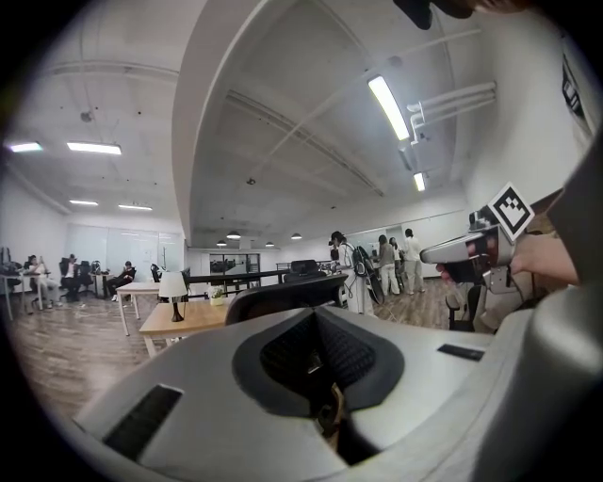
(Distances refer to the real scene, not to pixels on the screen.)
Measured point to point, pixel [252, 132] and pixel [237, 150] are 0.59 meters apart.
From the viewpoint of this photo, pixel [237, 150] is 2.56 meters away.
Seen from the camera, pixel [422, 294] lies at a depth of 3.06 meters.
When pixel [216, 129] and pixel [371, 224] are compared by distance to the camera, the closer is pixel [216, 129].
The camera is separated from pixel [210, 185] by 3.59 meters.
